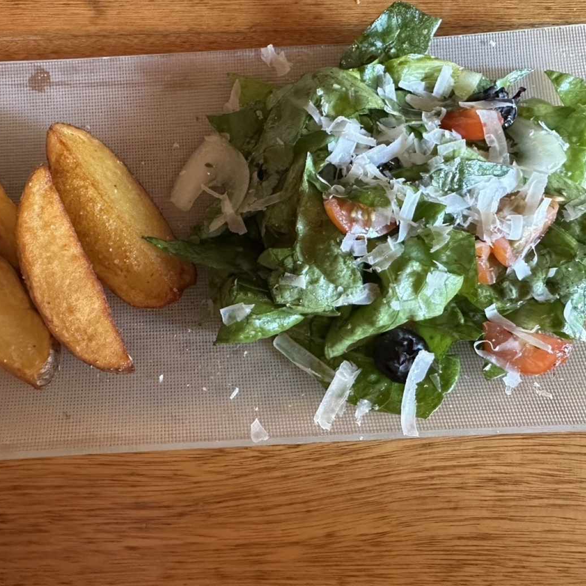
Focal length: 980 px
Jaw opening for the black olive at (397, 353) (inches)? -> 0.8
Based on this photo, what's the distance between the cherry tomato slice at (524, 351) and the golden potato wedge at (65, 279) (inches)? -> 7.2
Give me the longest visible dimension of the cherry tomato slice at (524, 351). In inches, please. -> 1.3
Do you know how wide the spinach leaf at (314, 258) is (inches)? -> 1.3
